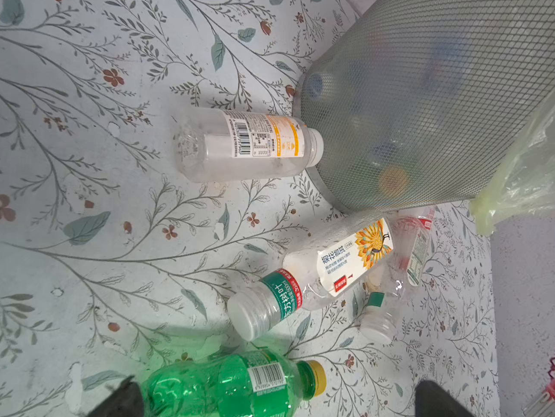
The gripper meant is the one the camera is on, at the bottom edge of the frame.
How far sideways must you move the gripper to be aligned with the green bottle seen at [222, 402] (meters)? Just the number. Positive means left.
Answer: 0.040
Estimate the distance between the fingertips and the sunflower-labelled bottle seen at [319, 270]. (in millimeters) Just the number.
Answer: 185
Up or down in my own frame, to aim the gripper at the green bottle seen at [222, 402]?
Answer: down
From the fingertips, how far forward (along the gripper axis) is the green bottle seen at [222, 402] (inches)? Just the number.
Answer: 2.8
